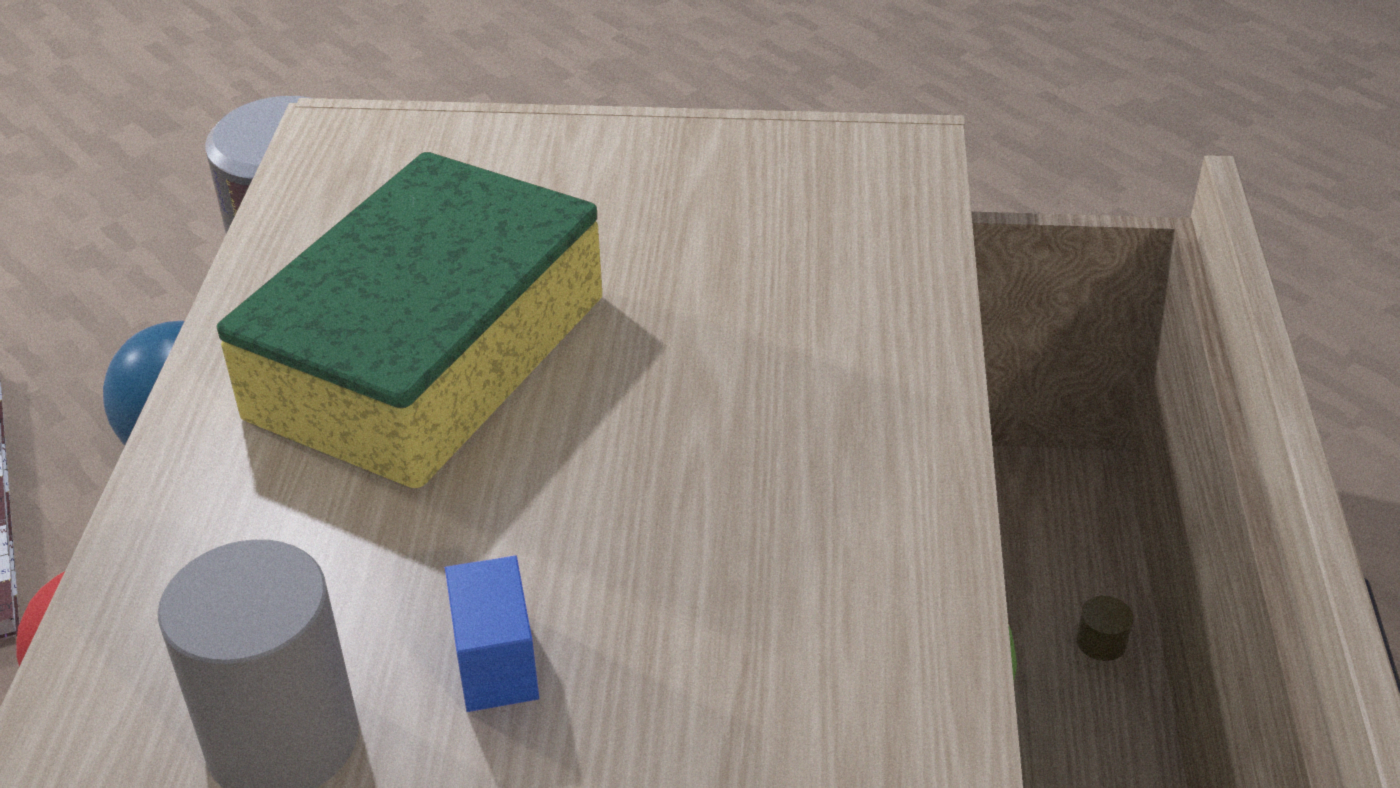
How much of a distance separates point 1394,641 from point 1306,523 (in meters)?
0.206

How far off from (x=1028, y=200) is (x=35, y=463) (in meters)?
0.530

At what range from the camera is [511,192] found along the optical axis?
1.860ft

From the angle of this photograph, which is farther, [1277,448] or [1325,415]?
[1325,415]

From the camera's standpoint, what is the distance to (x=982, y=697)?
454 millimetres

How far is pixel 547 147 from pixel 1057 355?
23.9 centimetres

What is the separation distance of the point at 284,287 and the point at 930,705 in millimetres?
239

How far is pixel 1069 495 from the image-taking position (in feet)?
2.424

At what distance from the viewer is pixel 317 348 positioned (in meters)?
0.506

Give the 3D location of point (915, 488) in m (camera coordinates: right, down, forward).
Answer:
(0.066, 0.029, 0.514)

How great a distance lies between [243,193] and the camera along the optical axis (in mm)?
749

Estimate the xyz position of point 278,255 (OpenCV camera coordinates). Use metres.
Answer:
(-0.153, -0.050, 0.609)

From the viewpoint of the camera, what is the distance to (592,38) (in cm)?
106.6

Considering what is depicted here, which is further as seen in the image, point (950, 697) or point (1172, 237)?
point (1172, 237)

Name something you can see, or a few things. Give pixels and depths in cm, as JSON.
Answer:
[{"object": "cylinder", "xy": [260, 665], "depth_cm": 39.7}, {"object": "sponge", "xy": [414, 316], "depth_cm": 51.7}]

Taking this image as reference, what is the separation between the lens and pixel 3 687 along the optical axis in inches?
26.66

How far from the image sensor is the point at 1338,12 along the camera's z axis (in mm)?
1079

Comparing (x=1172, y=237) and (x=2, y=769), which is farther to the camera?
(x=1172, y=237)
